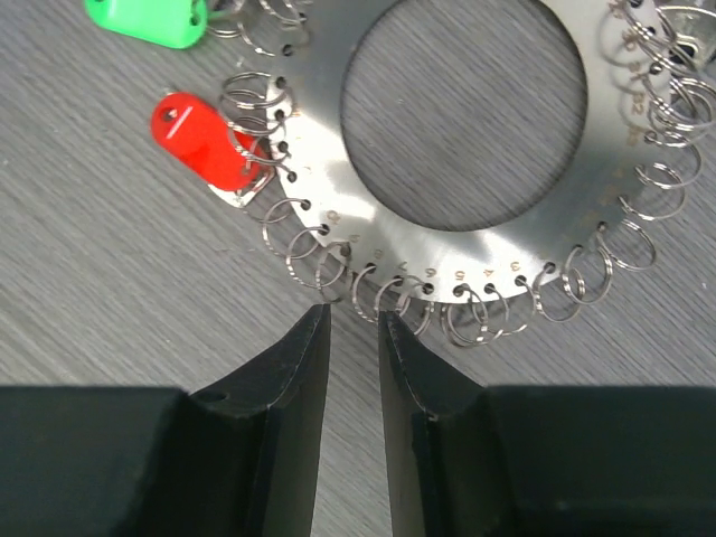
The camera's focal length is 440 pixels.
The distance from the camera to point <161, 498> is 34 millimetres.
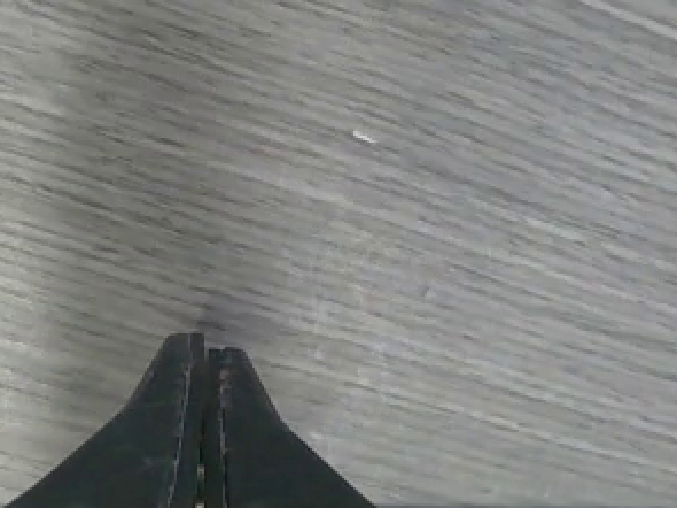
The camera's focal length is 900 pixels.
The distance from the camera to point <439, 293> is 160 millimetres.
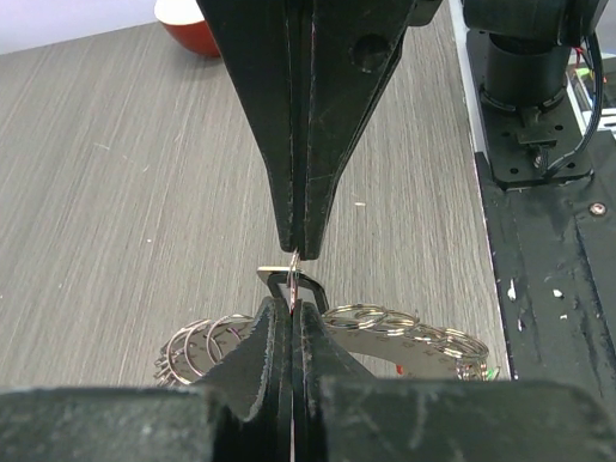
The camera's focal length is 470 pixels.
The distance from the camera to point <80, 323> is 390 millimetres.
